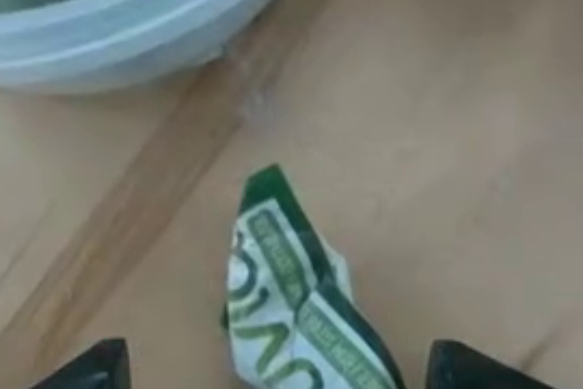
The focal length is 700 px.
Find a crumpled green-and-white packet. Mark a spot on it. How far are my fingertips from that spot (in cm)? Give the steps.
Where the fingertips would meet: pixel (282, 370), depth: about 11.0 cm
Crumpled green-and-white packet: pixel (309, 340), depth: about 11.9 cm
Forward = object depth - fingertip depth = 11.9 - 11.0 = 0.9 cm
Right of the fingertips: about 0.6 cm
Down from the fingertips: about -0.3 cm
Distance = sqrt(forward^2 + right^2 + down^2) = sqrt(0.9^2 + 0.6^2 + (-0.3)^2) = 1.1 cm
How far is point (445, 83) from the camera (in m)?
0.130
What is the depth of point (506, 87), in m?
0.129
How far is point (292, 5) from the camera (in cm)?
13.3
